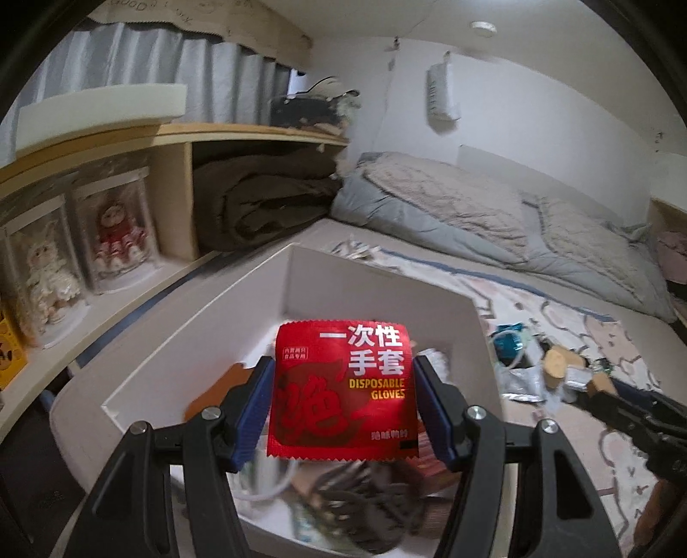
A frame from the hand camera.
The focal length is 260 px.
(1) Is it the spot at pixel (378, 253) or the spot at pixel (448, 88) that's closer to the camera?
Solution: The spot at pixel (378, 253).
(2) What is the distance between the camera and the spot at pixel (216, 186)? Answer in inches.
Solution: 16.9in.
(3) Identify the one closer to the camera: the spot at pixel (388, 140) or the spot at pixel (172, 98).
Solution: The spot at pixel (172, 98).
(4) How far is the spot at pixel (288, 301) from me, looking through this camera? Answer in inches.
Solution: 15.5in.
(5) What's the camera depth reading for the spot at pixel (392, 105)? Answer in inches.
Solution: 41.1in.
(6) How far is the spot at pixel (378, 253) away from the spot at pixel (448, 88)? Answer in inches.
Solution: 36.6in.
